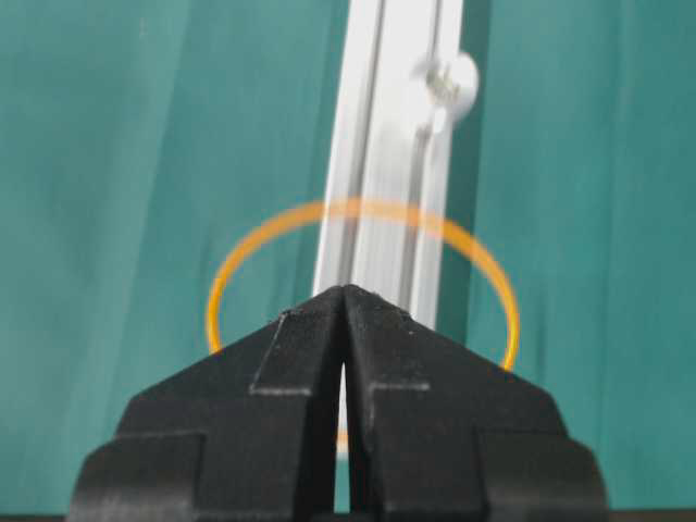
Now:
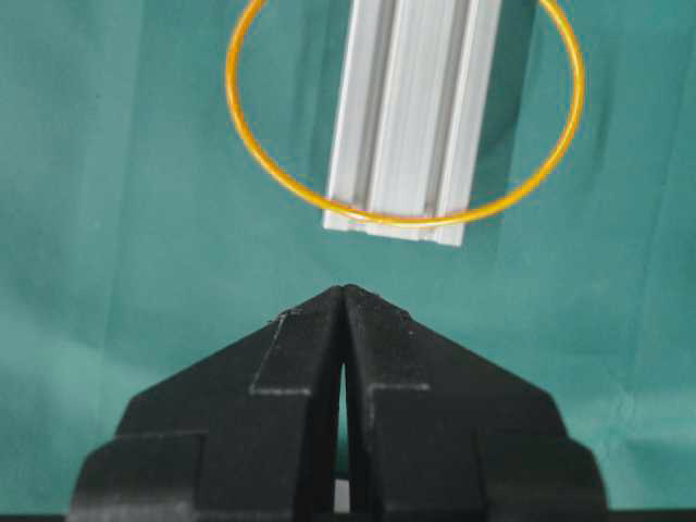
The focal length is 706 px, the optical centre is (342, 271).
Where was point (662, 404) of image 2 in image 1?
out of view
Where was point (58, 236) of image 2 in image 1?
[37, 472]
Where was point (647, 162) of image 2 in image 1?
[585, 386]
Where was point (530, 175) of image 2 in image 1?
hidden
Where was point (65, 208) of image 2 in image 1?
[47, 444]
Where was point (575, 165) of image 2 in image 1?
hidden
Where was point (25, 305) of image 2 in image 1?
out of view
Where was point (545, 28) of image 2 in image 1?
[480, 274]
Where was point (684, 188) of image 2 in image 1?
[622, 408]
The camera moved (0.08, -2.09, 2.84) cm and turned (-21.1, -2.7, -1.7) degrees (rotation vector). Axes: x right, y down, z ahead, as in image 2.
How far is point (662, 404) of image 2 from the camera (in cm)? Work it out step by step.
Match in image 1: out of view, so can't triangulate
Depth by eye ≈ 36.2 cm
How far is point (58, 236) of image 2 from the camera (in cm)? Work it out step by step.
Match in image 1: (37, 472)
Lens distortion: small
Without the rotation = (37, 472) rotated by (21.1, 2.7, 1.7) degrees = (83, 197)
Parallax in y = 197 − 236 = -39 px
Pixels from centre = 197 − 271 = -74 px
Depth = (focal length × move down − pixels from centre × move ahead) / parallax = (706 × (-2.09) − (-74) × 2.84) / (-39) = (-1475.54 − (-210.16)) / (-39) = -1265.38 / (-39) = 32.4 cm
